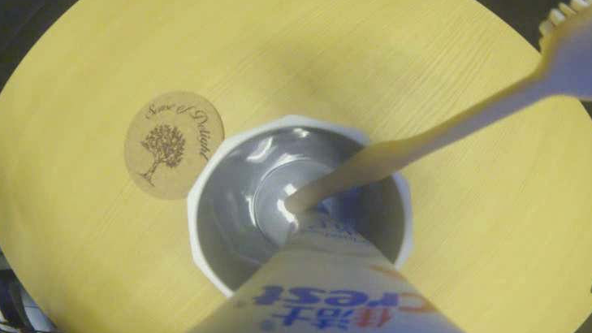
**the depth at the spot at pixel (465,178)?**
18.0 cm.

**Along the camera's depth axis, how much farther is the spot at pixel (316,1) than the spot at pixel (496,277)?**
4.6 cm.

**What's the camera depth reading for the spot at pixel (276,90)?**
19.7 cm.

